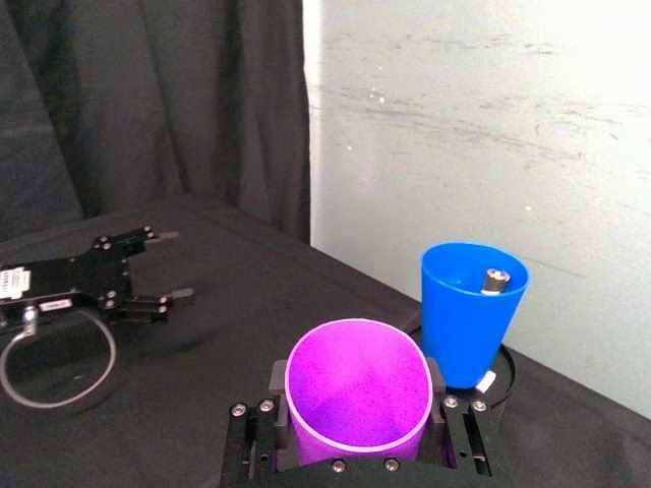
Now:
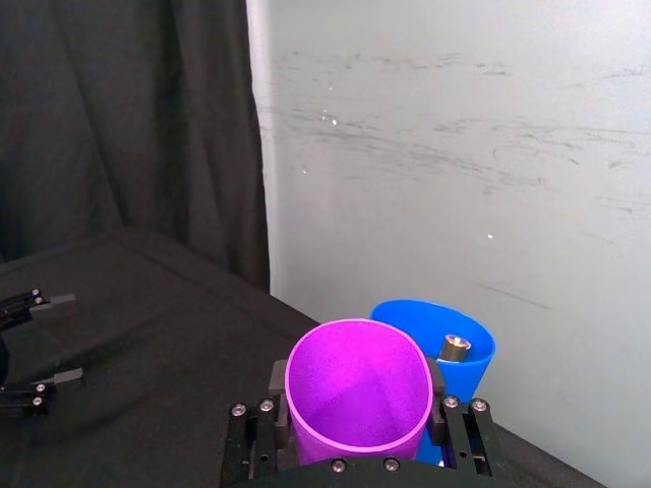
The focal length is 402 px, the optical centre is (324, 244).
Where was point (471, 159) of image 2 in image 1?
[514, 134]
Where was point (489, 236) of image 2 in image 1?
[527, 207]
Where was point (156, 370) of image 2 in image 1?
[232, 309]
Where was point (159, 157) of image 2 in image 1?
[217, 130]
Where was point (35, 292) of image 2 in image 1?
[146, 228]
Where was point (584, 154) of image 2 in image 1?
[625, 129]
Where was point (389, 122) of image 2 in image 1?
[435, 100]
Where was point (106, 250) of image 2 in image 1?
[172, 213]
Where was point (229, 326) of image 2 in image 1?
[291, 277]
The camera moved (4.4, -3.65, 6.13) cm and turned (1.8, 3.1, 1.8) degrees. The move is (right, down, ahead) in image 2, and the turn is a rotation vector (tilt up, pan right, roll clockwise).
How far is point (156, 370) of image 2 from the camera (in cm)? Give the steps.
Match in image 1: (232, 309)
Lens distortion: small
Without the rotation = (232, 309) rotated by (-1.8, -3.1, -1.8) degrees = (211, 326)
Shift in x = 211 - 156 = 55 px
Pixels from centre = 211 - 324 = -113 px
Depth = (focal length × move right - pixels from centre × move ahead) / shift = (402 × 4.4 - (-113) × 6.13) / 55 = (1768.8 - (-692.69)) / 55 = 2461.49 / 55 = 44.8 cm
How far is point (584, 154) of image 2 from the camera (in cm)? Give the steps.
Match in image 1: (625, 129)
Lens distortion: small
Without the rotation = (625, 129) rotated by (-1.8, -3.1, -1.8) degrees = (587, 138)
Shift in y = 138 - 154 = -16 px
Pixels from centre = 138 - 244 = -106 px
Depth = (focal length × move down - pixels from centre × move ahead) / shift = (402 × (-3.65) - (-106) × 6.13) / (-16) = (-1467.3 - (-649.78)) / (-16) = -817.52 / (-16) = 51.1 cm
